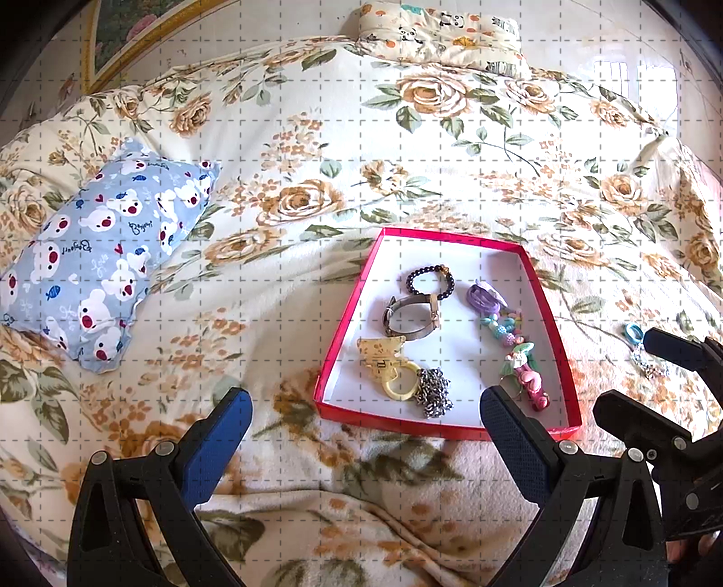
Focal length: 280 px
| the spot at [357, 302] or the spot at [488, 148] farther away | the spot at [488, 148] |
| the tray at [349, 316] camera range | 271 millimetres |
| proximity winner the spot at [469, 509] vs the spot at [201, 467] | the spot at [201, 467] |
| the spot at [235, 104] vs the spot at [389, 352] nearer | the spot at [389, 352] |
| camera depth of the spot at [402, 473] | 186 millimetres |
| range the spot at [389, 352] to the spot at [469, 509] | 143 millimetres |
